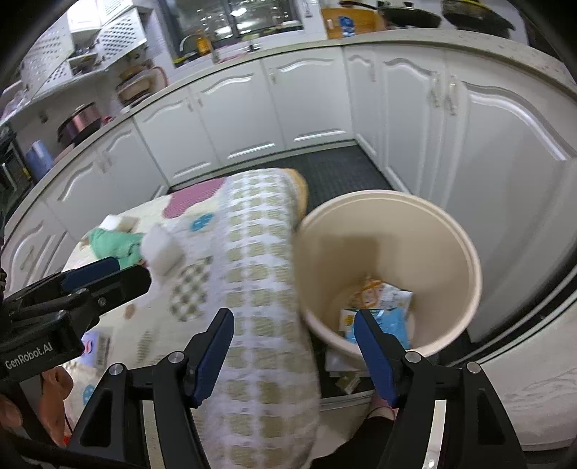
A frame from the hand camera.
Operator: Compute the depth of the cream bin at pixel (390, 231) in camera coordinates. Measure in millimetres. Just the number.
Robot: 369
Operator: If I'm looking through this camera, how far away is the surface at (234, 115) (millimetres)? Just the number.
Robot: 1131
Operator: What depth does the camera see the surface at (361, 158) at (millimetres)? Just the number.
Robot: 1216
Operator: Looking at this photo, is the surface at (465, 173) farther from the camera than the surface at (181, 100)? True or false?
Robot: False.
